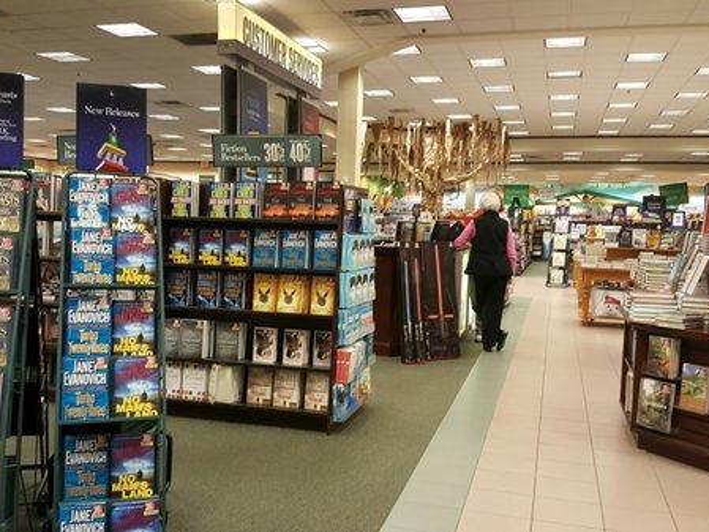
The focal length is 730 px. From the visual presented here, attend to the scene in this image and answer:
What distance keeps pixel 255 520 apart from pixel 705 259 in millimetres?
3505

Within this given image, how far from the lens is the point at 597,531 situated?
3699mm

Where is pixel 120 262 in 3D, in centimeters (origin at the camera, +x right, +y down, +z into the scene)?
(-107, -1, 328)

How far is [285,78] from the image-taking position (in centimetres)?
741

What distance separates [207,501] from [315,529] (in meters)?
0.65

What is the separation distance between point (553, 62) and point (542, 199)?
2477 cm

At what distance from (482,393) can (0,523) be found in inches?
170

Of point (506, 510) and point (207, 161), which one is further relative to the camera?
point (207, 161)

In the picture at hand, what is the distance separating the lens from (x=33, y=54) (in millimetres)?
11130

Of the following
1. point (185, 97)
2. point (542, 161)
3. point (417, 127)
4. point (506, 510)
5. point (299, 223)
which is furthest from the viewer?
point (542, 161)

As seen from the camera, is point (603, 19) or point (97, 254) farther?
point (603, 19)

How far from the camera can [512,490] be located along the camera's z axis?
13.8 feet

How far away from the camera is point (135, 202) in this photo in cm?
342

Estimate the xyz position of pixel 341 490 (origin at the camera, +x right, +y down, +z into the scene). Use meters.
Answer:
(-0.07, 1.24, 4.03)

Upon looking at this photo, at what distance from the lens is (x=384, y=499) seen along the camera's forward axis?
393cm

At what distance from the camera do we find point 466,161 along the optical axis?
11.8m

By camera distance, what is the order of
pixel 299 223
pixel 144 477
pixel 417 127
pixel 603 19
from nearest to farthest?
pixel 144 477 → pixel 299 223 → pixel 603 19 → pixel 417 127

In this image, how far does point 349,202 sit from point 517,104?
466 inches

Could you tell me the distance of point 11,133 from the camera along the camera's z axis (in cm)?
329

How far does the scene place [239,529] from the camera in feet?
11.4

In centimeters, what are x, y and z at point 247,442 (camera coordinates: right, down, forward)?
(-72, 118, 481)

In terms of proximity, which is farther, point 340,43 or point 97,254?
point 340,43

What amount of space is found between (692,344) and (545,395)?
1.82 m
